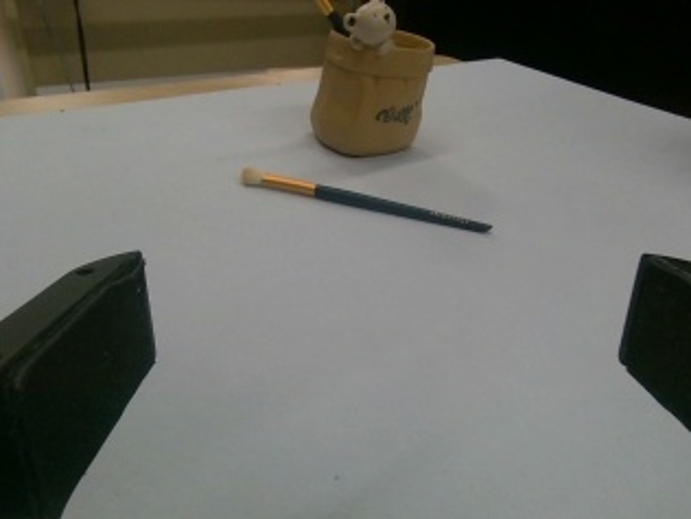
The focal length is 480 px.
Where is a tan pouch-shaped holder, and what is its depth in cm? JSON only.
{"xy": [370, 93], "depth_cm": 32.4}
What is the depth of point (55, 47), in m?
1.334
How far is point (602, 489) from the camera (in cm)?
16.1
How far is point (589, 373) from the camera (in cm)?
20.5
